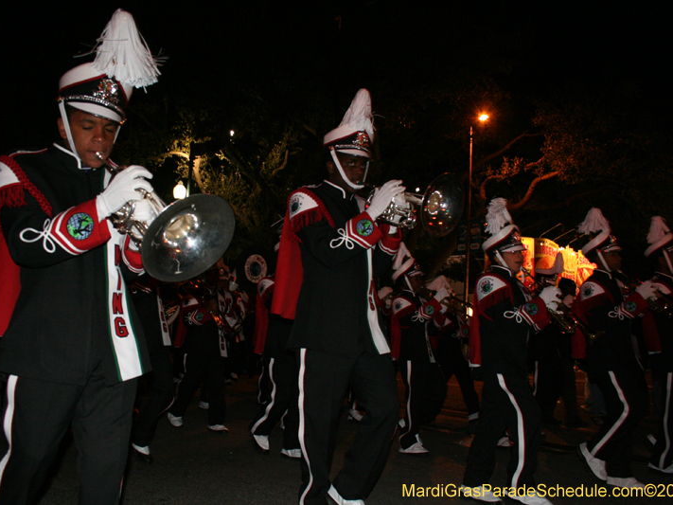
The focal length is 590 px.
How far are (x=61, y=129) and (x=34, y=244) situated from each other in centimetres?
71

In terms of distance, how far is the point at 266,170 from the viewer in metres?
19.5

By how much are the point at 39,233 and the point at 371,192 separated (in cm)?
238

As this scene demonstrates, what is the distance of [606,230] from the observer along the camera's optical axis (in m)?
6.55

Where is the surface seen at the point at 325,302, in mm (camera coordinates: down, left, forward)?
(327, 74, 3827)

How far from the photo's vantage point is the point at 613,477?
5.18 metres

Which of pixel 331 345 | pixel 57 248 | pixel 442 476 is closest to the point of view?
pixel 57 248

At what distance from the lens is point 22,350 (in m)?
2.38

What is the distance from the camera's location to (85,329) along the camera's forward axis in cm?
249

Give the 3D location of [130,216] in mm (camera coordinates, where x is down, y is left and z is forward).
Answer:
(-149, 857, 2419)

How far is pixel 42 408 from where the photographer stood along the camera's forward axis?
2.36 meters

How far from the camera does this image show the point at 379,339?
384 cm

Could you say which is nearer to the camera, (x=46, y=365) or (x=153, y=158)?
(x=46, y=365)

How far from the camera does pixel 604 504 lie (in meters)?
4.74

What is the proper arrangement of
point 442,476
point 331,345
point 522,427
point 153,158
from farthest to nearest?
1. point 153,158
2. point 442,476
3. point 522,427
4. point 331,345

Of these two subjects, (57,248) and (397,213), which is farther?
(397,213)

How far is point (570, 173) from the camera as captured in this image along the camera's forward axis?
62.2 feet

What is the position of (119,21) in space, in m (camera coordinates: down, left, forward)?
(-1.06, 0.99, 2.66)

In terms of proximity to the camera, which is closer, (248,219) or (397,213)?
(397,213)

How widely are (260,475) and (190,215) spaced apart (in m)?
3.36

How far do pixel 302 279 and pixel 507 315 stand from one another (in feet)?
6.05

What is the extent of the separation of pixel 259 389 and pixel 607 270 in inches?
185

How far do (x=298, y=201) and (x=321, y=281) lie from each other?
58 centimetres
